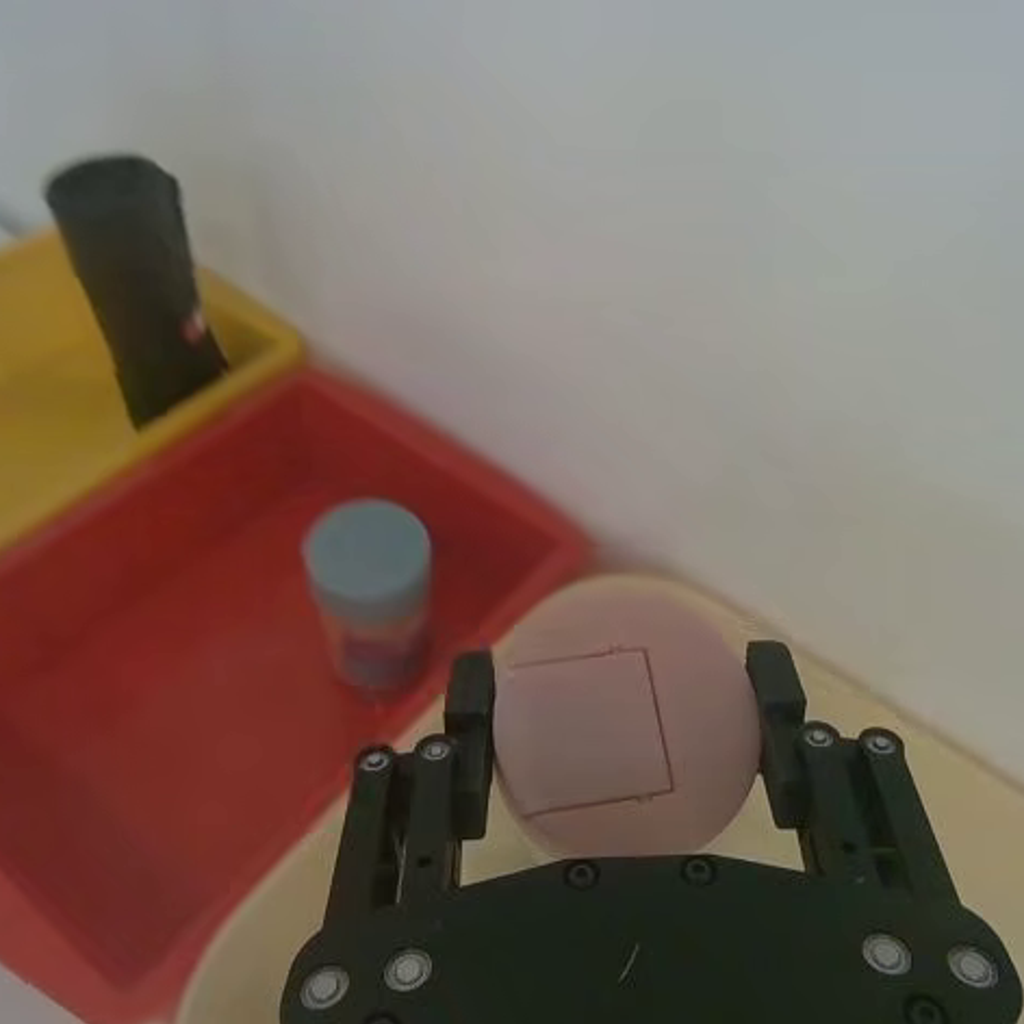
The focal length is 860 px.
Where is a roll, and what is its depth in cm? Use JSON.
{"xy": [135, 304], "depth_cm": 36.5}
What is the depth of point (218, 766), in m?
0.354
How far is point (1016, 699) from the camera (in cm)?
30.9
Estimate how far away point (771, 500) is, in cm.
32.7
